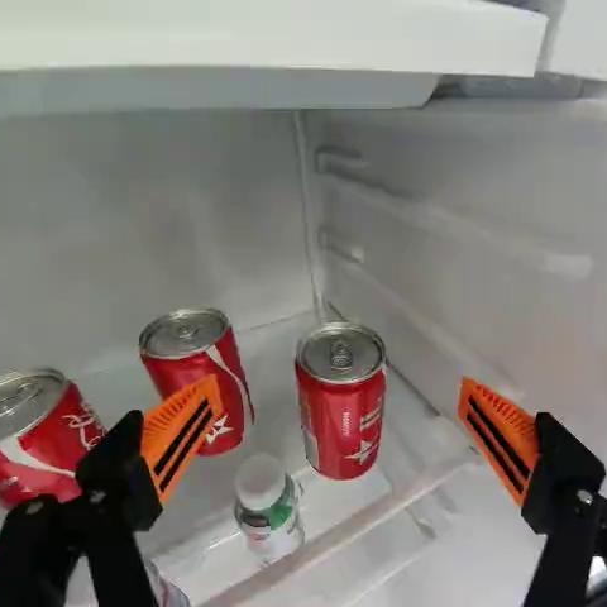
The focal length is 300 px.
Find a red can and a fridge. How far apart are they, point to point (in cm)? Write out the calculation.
Red can: at (340, 359), depth ≈ 17.4 cm
Fridge: at (492, 183), depth ≈ 16.0 cm
Difference in the image plane ≈ 12.5 cm
Depth difference = 17.4 − 16.0 = 1.4 cm
Total distance = √(difference in the image plane² + depth difference²) = √(12.5² + 1.4²) = 12.6 cm
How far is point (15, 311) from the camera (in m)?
0.277
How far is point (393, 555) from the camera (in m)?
0.323
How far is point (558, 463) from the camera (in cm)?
10.8
